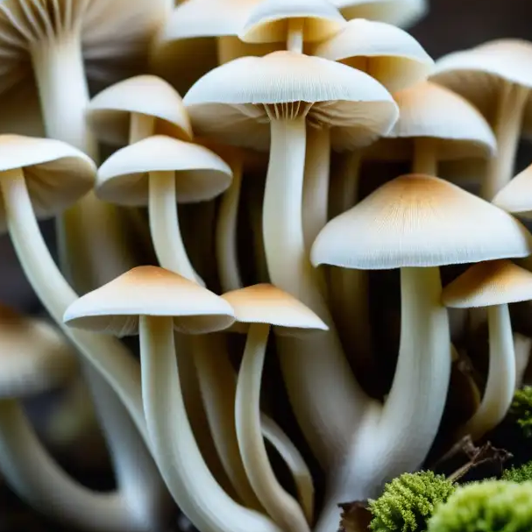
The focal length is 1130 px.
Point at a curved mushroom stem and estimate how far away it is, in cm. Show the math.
Location: (297, 275)
Edges: (273, 117), (332, 458)
Size in the image = sqrt((332 - 273)^2 + (458 - 117)^2) = 346 px
Actual size ≈ 7.1 cm
Depth = focal length * actual size / size in the image = 1130 * 7.1 / 346 = 23.2 cm
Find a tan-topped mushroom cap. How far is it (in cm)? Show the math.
Location: (418, 228)
Edges: (318, 235), (519, 224)
Size in the image = sqrt((519 - 318)^2 + (235 - 224)^2) = 201 px
Actual size ≈ 3.7 cm
Depth = focal length * actual size / size in the image = 1130 * 3.7 / 201 = 20.8 cm
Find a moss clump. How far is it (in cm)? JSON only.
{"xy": [406, 525], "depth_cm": 20.3}
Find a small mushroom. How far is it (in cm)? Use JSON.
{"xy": [166, 399], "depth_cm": 21.8}
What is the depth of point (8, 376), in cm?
24.6
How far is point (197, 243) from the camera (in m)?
0.256
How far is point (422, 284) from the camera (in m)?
0.219
